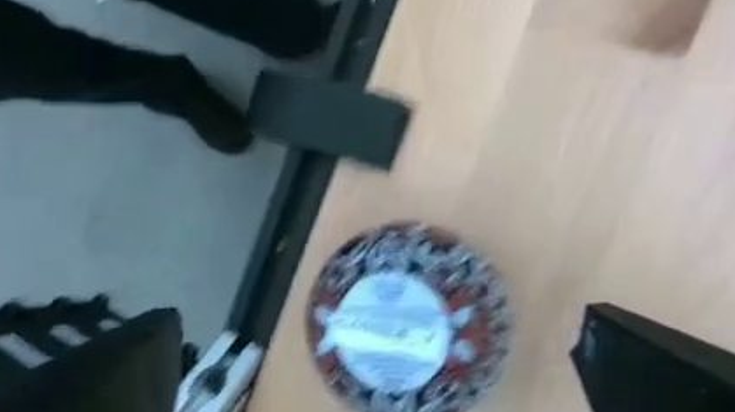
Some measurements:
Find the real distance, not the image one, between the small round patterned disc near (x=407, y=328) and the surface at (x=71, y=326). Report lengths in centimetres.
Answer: Around 30.5 centimetres
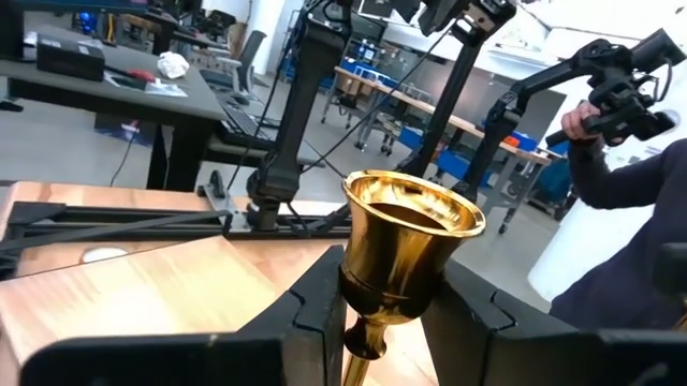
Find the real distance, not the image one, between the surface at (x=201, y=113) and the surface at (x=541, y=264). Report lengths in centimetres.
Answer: Around 274.9 centimetres
